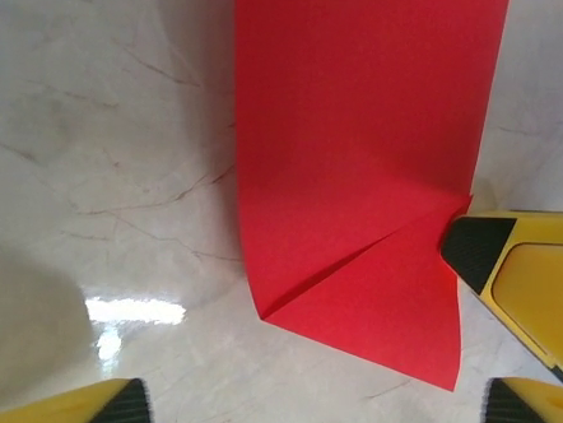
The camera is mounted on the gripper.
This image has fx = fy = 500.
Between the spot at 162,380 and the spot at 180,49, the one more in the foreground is the spot at 180,49.
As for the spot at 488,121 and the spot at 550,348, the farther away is the spot at 488,121.
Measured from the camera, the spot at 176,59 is 93 millimeters away.
